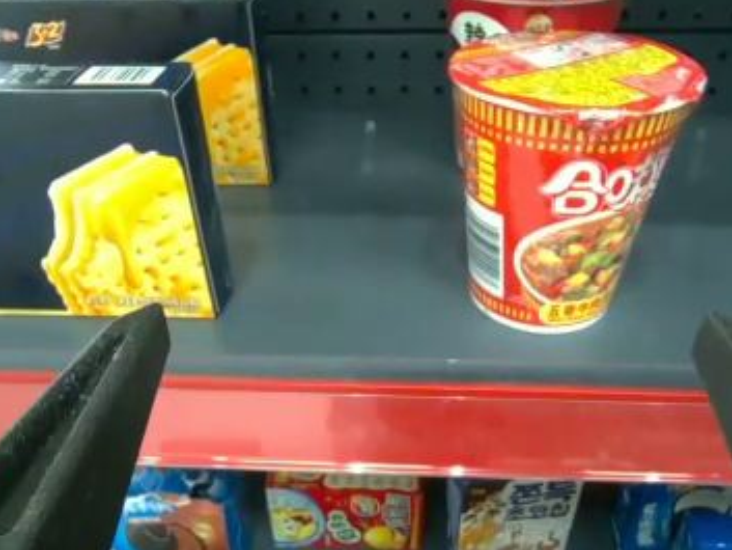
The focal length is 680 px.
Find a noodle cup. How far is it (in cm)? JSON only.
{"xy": [573, 185], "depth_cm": 24.3}
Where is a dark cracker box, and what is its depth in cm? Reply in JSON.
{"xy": [5, 196], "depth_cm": 27.6}
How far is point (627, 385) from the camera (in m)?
0.277
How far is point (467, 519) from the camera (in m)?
0.584
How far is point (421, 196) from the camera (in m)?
0.398
